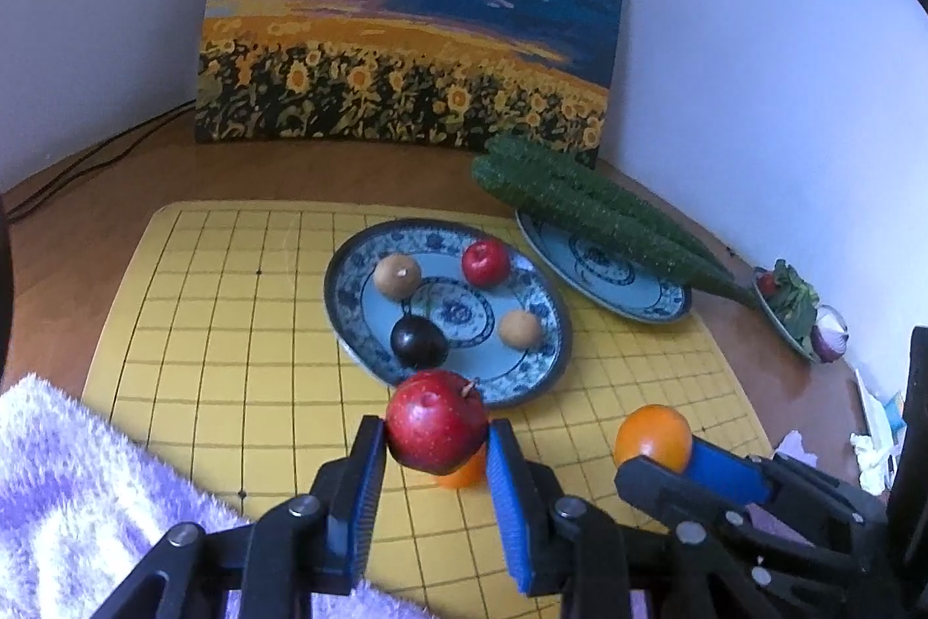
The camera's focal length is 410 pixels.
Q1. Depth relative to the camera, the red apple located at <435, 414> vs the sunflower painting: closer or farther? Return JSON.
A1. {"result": "closer"}

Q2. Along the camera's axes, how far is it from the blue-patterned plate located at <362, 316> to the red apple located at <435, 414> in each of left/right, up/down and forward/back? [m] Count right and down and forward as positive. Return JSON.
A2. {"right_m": 0.039, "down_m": 0.029, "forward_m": -0.111}

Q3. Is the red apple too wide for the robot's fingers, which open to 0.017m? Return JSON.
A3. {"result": true}

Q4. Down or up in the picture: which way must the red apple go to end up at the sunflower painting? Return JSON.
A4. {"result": "up"}

